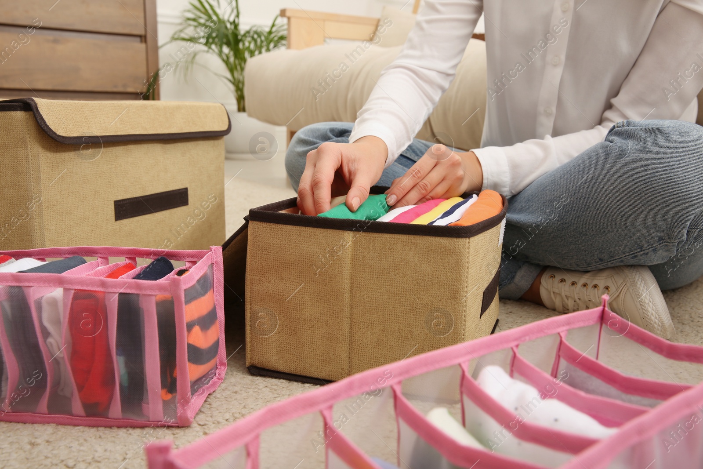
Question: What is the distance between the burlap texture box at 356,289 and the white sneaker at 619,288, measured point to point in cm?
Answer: I get 42.6 cm.

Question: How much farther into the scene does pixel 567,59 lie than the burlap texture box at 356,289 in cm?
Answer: Roughly 31.3 cm farther from the camera.

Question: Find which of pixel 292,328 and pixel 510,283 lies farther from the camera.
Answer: Pixel 510,283.

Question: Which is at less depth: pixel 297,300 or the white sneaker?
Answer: Pixel 297,300, it seems.

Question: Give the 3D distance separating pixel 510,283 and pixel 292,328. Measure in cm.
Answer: The distance is about 42.7 cm.

